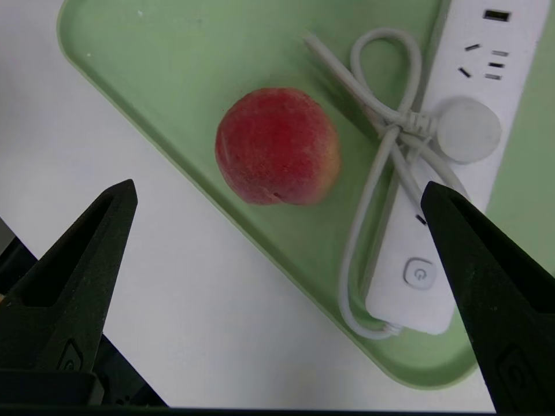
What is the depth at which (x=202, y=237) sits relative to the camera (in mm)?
272

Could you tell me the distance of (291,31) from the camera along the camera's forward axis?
0.258 metres

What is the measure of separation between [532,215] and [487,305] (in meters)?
0.189

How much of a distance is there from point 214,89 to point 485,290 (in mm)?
226

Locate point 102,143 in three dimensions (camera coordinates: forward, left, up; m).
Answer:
(0.282, 0.137, 0.051)

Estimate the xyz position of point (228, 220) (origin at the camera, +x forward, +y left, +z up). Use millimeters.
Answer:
(269, 36, -9)

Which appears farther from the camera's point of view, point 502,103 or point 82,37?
point 82,37

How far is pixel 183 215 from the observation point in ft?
0.898

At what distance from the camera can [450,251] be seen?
0.344ft

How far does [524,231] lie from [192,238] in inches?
8.50

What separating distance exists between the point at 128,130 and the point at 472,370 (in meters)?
0.290

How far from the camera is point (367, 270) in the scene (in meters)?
0.234

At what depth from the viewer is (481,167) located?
0.215m

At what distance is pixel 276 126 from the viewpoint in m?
0.190

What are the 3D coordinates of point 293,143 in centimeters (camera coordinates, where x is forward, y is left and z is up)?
(18.9, -0.7, 3.2)

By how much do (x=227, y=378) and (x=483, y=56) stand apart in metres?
0.262

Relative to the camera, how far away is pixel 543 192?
0.788 feet

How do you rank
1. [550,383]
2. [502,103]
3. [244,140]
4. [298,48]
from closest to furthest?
1. [550,383]
2. [244,140]
3. [502,103]
4. [298,48]

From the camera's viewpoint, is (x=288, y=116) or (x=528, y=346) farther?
(x=288, y=116)

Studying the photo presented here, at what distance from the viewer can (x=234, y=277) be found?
0.270 meters

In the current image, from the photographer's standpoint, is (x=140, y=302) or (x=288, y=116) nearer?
(x=288, y=116)

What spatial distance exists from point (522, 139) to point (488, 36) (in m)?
0.068

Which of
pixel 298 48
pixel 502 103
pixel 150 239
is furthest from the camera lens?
pixel 150 239
